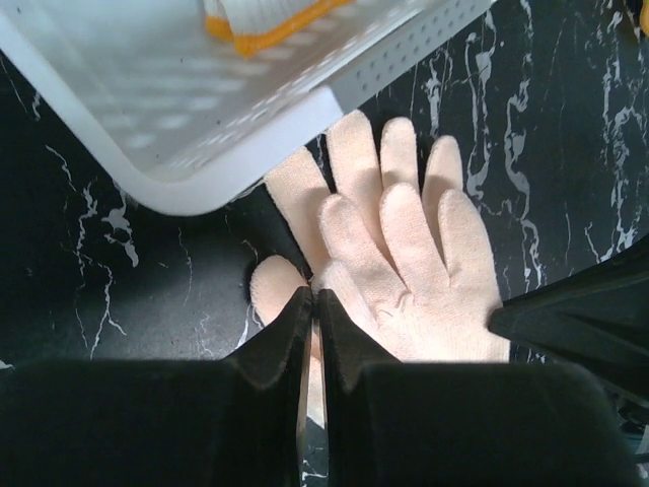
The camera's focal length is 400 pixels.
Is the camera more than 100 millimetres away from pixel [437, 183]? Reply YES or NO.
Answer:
YES
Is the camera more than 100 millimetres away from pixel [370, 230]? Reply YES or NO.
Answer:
YES
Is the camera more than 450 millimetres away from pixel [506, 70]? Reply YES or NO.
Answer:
NO
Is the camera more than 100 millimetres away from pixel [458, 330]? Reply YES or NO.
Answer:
YES
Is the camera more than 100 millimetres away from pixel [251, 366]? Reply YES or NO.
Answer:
NO
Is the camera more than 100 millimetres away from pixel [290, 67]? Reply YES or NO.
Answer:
YES
